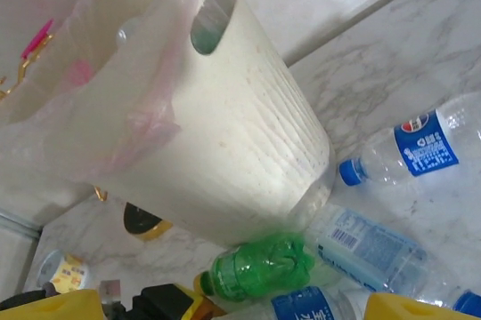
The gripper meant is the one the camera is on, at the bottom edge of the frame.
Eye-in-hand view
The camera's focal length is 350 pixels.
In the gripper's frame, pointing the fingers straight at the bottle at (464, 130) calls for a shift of 0.207 m right and 0.022 m down.
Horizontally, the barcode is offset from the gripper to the right.
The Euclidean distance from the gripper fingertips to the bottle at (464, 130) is 0.314 m.
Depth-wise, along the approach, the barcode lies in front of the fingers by 0.206 m.
